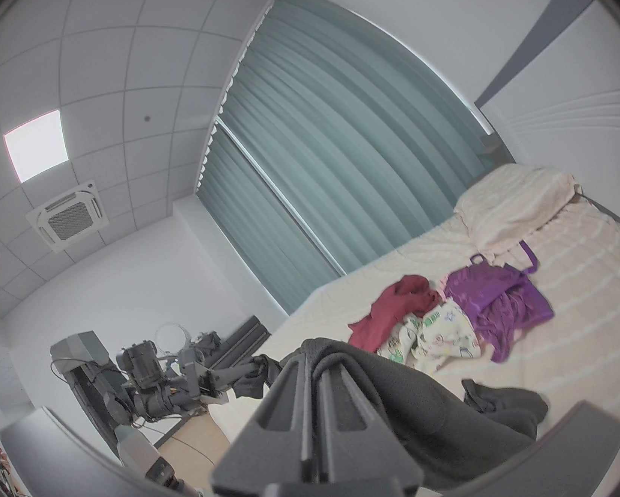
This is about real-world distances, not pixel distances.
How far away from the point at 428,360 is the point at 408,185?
1374 mm

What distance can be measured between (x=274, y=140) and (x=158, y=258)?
2.624 metres

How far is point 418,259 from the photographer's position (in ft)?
2.993

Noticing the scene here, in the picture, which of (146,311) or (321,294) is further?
(146,311)

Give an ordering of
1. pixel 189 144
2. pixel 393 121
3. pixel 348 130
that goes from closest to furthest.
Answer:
pixel 393 121 < pixel 348 130 < pixel 189 144

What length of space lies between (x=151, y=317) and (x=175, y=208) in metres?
1.862

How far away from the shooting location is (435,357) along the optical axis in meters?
0.356

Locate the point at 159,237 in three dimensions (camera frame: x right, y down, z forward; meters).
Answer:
(-2.614, -0.209, 2.842)

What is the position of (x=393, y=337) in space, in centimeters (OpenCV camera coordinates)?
(22.2, 23.5, 46.4)

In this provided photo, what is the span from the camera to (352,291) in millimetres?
1251

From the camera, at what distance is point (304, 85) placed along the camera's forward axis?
4.699 feet

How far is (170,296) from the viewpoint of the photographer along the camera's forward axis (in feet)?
8.413

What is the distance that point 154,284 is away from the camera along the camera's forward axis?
8.204 feet

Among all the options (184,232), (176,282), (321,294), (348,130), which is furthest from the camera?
(184,232)

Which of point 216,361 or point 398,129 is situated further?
point 216,361

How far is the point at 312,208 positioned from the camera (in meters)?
1.994

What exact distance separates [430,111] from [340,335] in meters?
1.561

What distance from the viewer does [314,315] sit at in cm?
135.2

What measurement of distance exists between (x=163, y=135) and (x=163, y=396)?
2.689 metres

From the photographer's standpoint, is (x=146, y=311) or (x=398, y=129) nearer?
(x=398, y=129)

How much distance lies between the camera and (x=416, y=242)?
3.786 ft

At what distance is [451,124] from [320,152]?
109.2 cm

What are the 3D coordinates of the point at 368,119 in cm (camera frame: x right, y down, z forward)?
(46.0, -100.7, 132.7)
